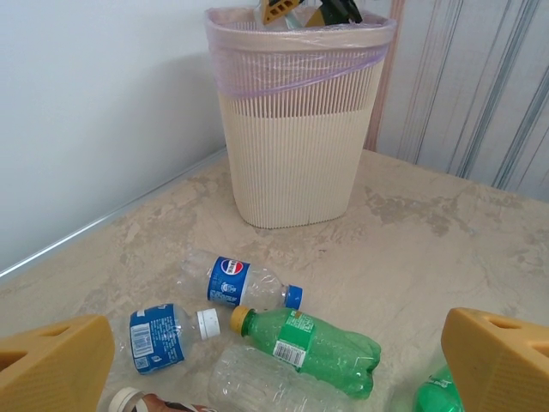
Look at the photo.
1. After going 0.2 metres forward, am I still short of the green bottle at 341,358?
Nope
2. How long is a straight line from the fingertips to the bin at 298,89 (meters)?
0.362 metres
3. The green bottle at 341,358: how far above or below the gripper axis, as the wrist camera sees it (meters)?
0.209 metres down
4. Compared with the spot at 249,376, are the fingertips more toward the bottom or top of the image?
Top
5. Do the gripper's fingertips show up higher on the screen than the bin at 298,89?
Nope
